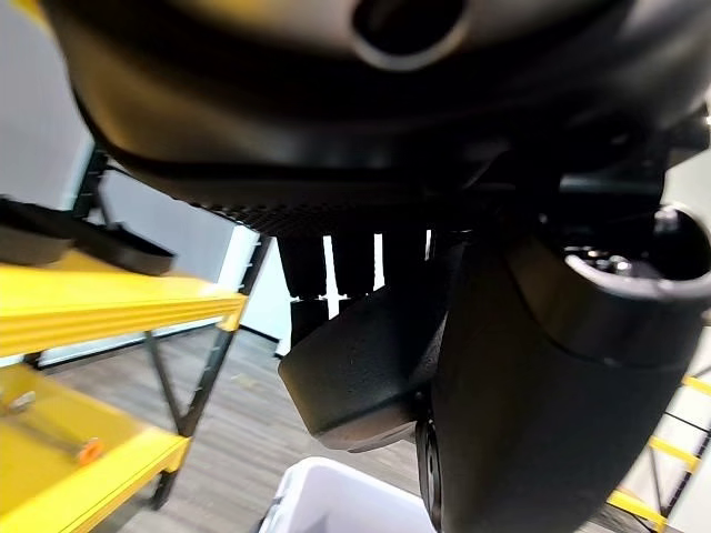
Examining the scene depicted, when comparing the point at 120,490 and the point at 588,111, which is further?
the point at 120,490

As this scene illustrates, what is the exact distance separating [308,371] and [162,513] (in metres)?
0.97

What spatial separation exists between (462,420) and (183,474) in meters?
1.07

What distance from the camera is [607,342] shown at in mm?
49

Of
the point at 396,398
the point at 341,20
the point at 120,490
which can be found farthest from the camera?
the point at 120,490

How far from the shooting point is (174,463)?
794mm

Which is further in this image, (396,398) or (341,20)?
(396,398)

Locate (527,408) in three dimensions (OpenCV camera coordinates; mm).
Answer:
(26, 21, 56)

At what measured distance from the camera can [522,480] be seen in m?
0.06

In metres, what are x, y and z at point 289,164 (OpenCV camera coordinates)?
(-0.014, -0.020, 0.058)

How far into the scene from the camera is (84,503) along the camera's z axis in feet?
1.82

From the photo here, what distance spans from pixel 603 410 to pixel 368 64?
0.06 m

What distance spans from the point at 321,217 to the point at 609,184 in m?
0.05

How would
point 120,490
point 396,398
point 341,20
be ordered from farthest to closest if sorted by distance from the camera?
point 120,490 > point 396,398 > point 341,20

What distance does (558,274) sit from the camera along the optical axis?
0.05 metres

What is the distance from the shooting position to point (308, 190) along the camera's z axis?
0.06 meters

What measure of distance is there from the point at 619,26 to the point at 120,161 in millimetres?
79

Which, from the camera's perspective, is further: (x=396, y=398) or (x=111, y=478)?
(x=111, y=478)

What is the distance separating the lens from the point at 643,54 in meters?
0.04

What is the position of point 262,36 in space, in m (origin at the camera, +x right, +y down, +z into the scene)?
(-0.014, -0.032, 0.045)

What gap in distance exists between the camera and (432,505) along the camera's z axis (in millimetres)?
84

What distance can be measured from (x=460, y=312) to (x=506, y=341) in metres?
0.01

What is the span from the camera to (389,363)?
9.6 centimetres
